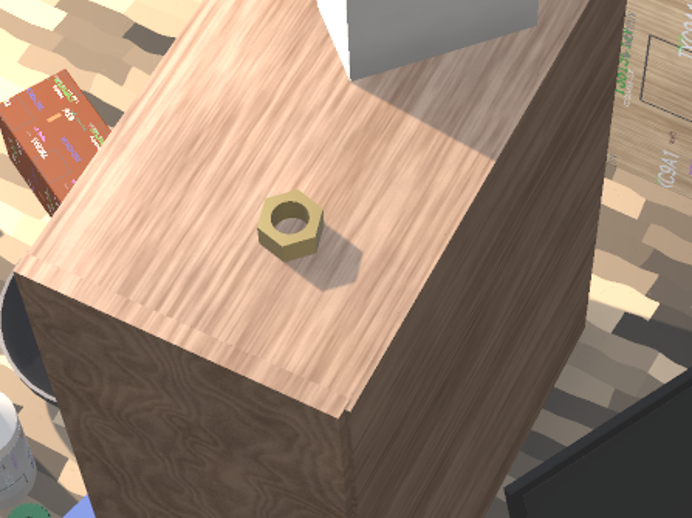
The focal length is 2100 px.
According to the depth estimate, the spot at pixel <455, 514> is 148 cm from the camera.
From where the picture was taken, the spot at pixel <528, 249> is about 134 cm away.
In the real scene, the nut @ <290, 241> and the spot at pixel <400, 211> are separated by 7 cm, point to point.
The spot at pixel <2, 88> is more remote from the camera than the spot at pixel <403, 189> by 67 cm.
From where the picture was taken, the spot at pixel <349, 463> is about 114 cm away.
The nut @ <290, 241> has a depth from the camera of 112 cm.
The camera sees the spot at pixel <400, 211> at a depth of 115 cm.
